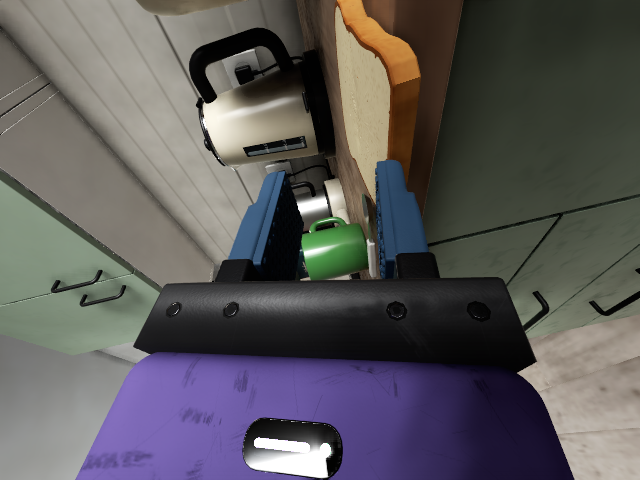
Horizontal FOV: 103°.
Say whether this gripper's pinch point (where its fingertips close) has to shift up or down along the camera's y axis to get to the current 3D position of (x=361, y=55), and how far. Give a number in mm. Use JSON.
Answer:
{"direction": "up", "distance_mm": 72}

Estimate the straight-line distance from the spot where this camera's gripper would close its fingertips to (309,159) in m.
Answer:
0.773

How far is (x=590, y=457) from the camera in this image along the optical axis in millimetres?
1199

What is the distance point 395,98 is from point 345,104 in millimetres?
105

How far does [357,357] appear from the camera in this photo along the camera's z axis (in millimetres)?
57

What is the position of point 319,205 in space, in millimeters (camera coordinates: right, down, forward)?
(-1, -74, 550)

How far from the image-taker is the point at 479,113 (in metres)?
0.192

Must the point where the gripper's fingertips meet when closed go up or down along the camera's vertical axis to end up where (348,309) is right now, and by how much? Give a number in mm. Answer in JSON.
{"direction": "down", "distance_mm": 39}

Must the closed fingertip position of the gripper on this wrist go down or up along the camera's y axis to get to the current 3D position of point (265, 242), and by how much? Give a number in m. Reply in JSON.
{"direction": "down", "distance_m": 0.023}

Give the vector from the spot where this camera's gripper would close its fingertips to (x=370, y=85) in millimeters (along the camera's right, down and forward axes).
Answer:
(18, -57, 1)

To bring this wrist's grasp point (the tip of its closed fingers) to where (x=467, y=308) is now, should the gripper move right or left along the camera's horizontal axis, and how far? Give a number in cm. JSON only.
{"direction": "right", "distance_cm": 2.6}

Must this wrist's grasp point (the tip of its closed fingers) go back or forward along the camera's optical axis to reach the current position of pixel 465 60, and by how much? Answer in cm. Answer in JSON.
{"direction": "forward", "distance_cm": 3.4}

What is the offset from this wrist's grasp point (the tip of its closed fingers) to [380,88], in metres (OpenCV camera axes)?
(0.021, -0.050, -0.009)

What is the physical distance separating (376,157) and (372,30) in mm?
61

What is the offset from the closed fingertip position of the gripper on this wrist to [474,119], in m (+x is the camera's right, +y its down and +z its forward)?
(0.110, -0.070, 0.066)

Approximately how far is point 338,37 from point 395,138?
0.100m

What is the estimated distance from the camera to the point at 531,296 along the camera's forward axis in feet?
1.649

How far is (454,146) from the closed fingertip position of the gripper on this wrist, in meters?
0.143

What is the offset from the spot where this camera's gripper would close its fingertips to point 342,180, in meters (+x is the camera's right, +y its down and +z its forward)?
(0.036, -0.093, 0.364)

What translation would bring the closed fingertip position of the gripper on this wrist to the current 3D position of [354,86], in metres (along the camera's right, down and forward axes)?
(0.014, -0.076, 0.033)
